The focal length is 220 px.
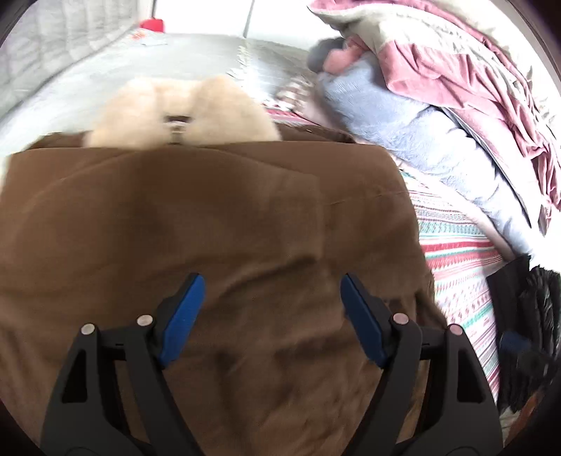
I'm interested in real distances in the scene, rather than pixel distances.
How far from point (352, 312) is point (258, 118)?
0.257 metres

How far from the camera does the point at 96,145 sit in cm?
20.0

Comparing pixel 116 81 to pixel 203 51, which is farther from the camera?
pixel 203 51

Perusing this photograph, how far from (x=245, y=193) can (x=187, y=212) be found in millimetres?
55

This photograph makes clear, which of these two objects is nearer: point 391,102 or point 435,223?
point 391,102

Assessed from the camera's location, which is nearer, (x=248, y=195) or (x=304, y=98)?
(x=248, y=195)

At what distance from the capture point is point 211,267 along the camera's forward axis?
0.535ft

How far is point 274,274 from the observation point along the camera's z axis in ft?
0.580

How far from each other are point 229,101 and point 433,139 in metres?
0.346

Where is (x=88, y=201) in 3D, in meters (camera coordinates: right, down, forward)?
(-0.178, -0.018, 0.149)

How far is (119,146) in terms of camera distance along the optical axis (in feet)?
0.672

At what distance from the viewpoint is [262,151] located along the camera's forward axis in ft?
0.752

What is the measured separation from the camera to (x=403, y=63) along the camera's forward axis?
190mm

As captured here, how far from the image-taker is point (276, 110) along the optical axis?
0.385 m

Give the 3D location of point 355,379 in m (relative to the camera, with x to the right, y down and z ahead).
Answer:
(0.081, 0.156, 0.156)

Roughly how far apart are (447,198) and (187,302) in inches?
19.06

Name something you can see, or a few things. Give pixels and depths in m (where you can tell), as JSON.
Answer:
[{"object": "brown corduroy jacket", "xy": [210, 228]}, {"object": "cream fleece collar", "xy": [182, 112], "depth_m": 0.271}]

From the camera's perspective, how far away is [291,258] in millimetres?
184
